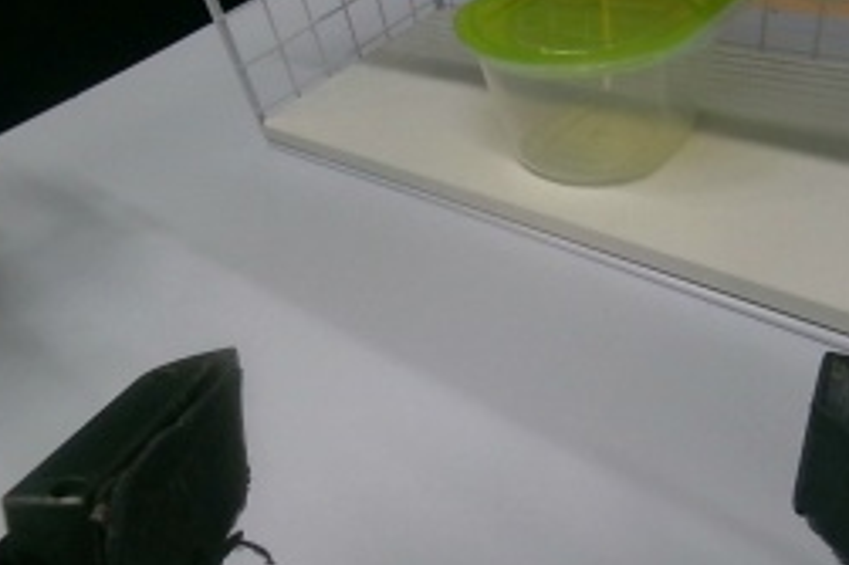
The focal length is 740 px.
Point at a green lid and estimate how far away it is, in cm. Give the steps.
Location: (597, 15)
Edges: (461, 13), (722, 13)
Size in the image = 722 − 461 = 261 px
Real size ≈ 10.1 cm
Distance = focal length × real size ÷ size in the image = 740 × 10.1 ÷ 261 = 28.6 cm
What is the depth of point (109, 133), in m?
0.47
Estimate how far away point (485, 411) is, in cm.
25.1
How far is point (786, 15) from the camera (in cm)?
38.1
